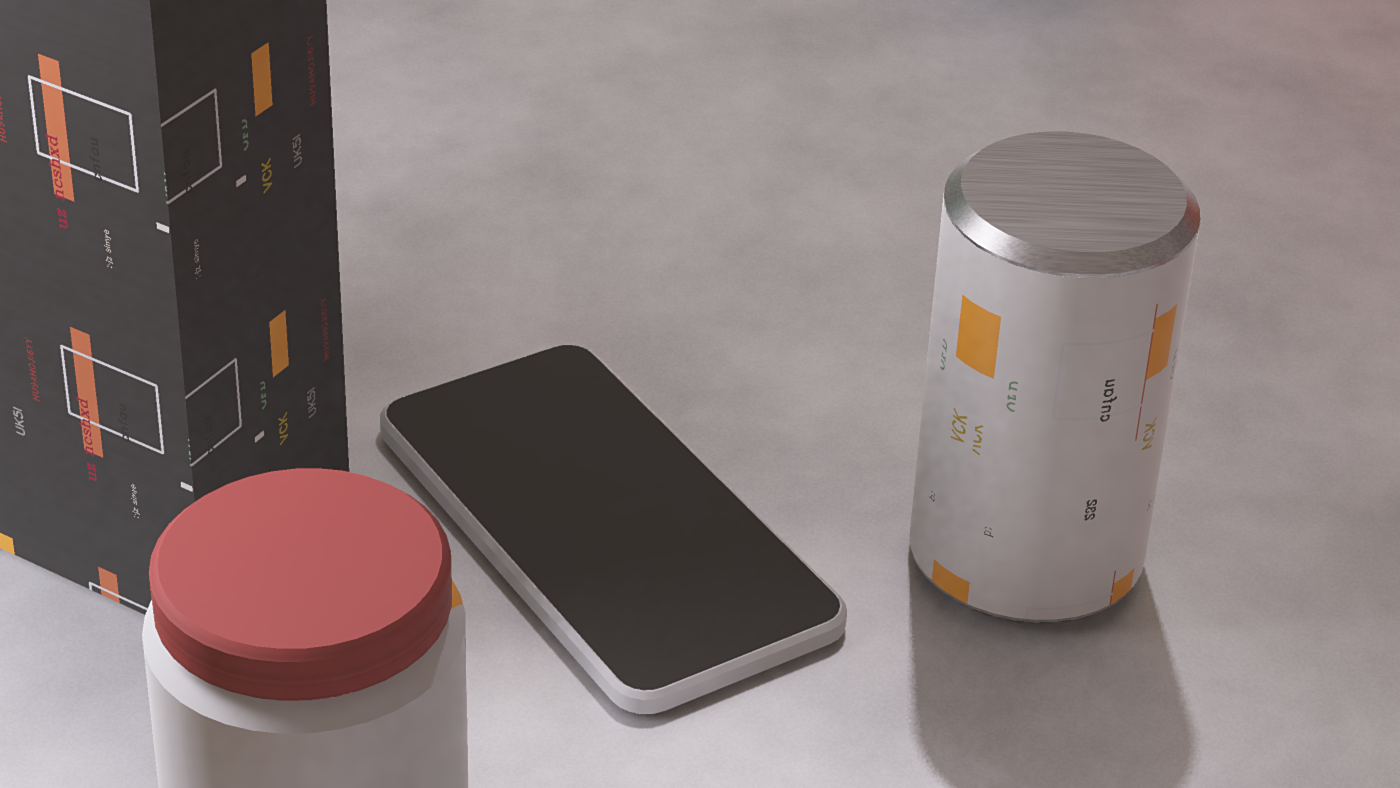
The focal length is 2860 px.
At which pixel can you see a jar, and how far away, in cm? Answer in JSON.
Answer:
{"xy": [306, 639], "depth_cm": 60.9}

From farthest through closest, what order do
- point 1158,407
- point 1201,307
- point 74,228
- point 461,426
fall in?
point 1201,307, point 461,426, point 1158,407, point 74,228

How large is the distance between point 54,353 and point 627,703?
17.3 cm

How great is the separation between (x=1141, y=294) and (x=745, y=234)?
23.9 cm

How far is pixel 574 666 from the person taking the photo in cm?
76.2

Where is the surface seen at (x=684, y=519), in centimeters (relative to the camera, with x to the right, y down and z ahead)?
(-0.4, 3.5, 80.1)

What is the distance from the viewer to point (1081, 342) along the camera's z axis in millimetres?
722

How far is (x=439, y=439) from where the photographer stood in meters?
0.827

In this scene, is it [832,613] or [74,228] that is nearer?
[74,228]

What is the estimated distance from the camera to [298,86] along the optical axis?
2.336ft

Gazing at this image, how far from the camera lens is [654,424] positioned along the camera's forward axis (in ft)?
2.743

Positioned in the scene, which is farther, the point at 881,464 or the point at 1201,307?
the point at 1201,307

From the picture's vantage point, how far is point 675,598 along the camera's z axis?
2.537 feet

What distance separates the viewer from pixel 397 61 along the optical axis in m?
1.017

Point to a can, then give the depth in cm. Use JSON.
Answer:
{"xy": [1050, 373], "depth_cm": 72.8}

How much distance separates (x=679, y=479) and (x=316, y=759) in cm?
21.7

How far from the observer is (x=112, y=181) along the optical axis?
68.7 cm

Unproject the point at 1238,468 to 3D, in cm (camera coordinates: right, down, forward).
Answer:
(15.9, 2.2, 84.2)

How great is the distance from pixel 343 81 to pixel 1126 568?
1.202ft
